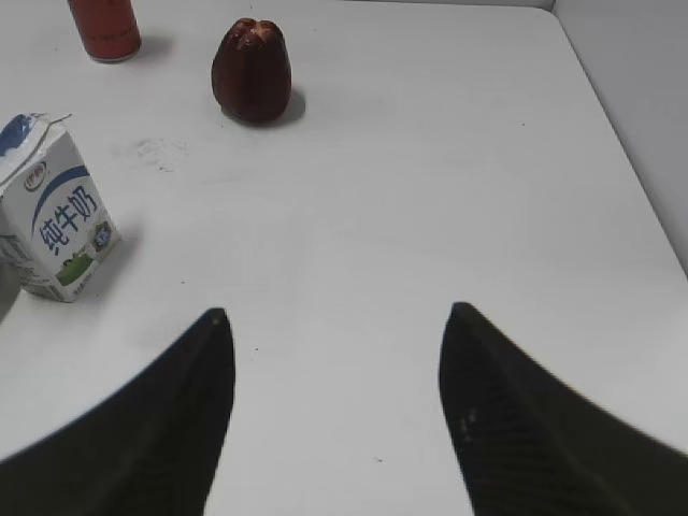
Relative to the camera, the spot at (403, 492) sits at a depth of 26.5 centimetres.
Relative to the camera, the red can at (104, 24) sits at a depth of 46.3 centimetres.
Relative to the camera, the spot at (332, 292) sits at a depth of 33.5 centimetres.
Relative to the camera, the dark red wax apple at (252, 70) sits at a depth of 39.4 centimetres.
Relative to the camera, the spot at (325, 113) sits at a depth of 44.8 centimetres.
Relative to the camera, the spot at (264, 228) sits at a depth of 36.9 centimetres.
